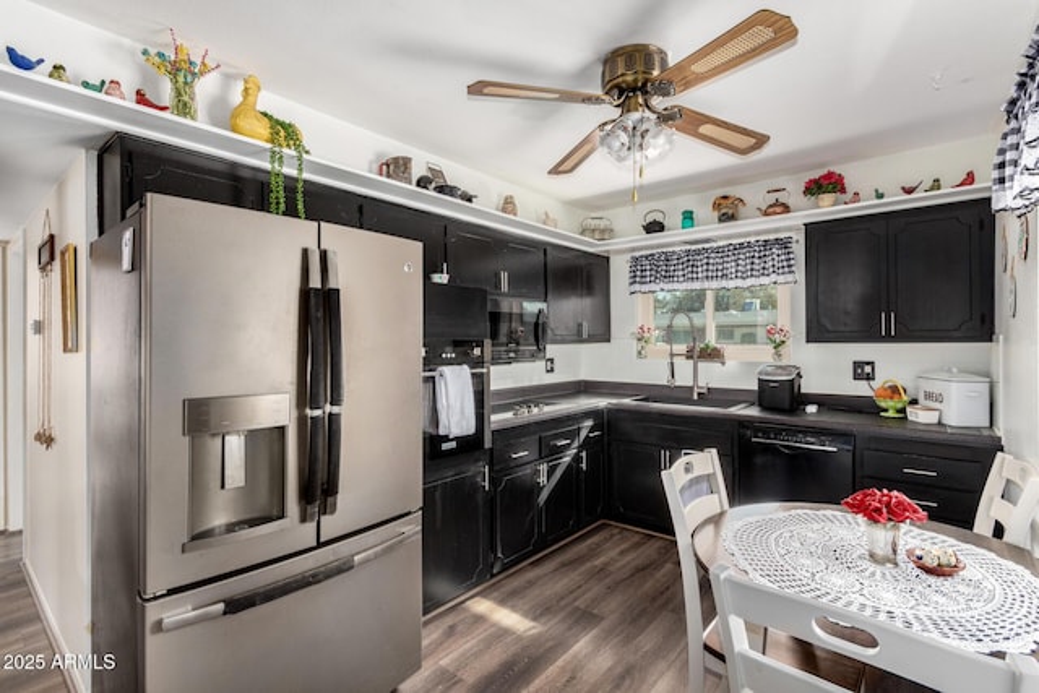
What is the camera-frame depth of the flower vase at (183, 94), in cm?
197.5
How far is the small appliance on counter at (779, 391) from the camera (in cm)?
345.9
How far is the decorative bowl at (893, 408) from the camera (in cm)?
315.1
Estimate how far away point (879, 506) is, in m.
1.438
